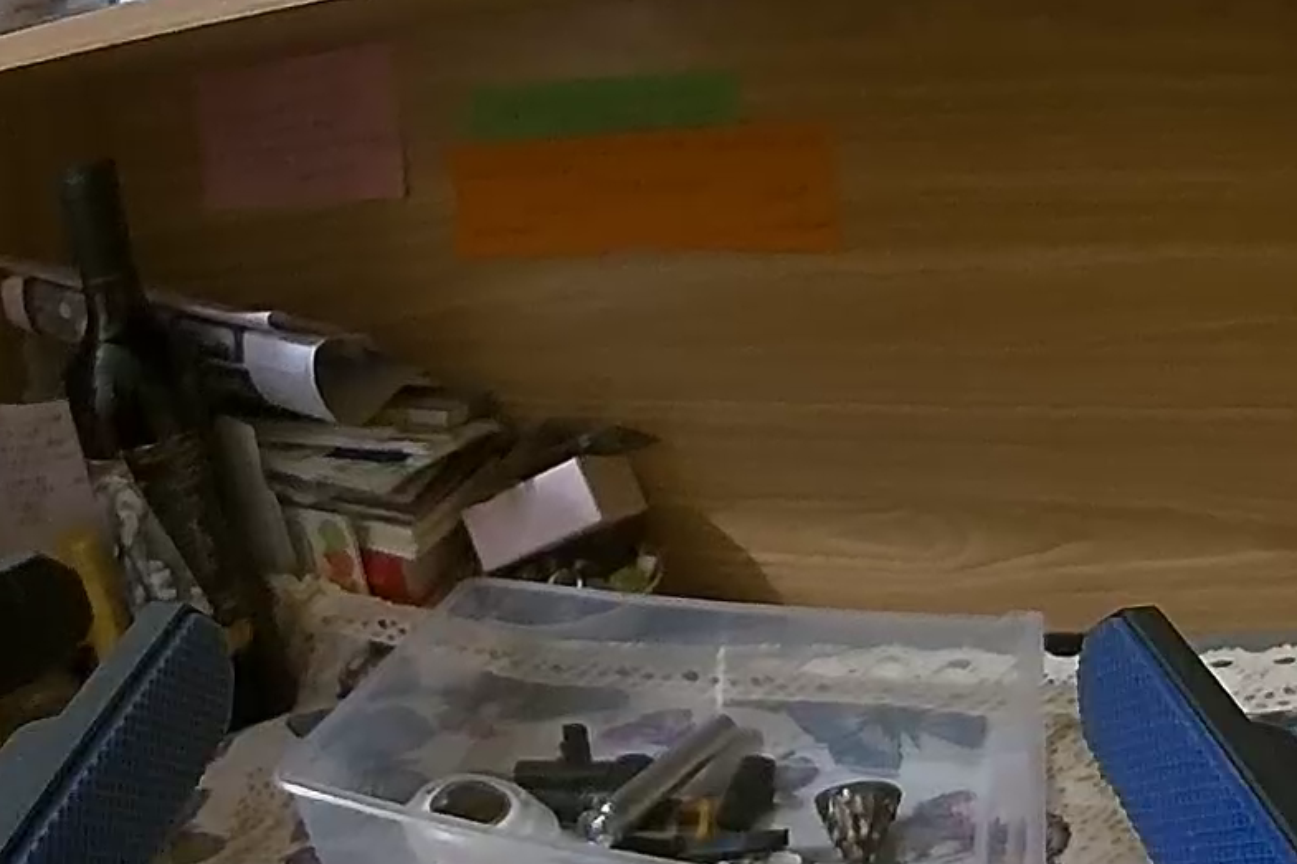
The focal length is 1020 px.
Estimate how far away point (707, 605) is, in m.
0.415
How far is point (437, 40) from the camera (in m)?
0.523
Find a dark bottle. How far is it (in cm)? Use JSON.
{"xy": [141, 413], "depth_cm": 42.2}
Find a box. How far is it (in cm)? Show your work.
Pixel: (572, 496)
Edges: (469, 539), (635, 473)
Span in pixels = sqrt((635 - 469)**2 + (539 - 473)**2) = 179 px
True span ~ 9.3 cm
Depth = focal length * true span / span in pixels = 1020 * 9.3 / 179 = 53.0 cm
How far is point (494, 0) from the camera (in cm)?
40.7
